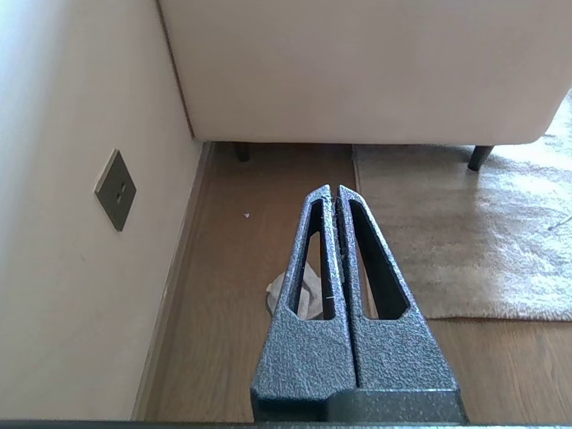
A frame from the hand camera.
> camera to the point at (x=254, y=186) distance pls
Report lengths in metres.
1.05 m.
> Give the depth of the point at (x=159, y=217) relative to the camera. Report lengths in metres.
That's 0.73 m.
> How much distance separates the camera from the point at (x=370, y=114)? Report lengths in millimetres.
It's 871 mm away.
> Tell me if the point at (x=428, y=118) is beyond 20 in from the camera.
yes
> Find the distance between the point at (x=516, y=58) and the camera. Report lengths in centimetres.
The camera is 76 cm from the point at (x=516, y=58).
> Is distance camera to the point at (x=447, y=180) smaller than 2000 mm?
yes
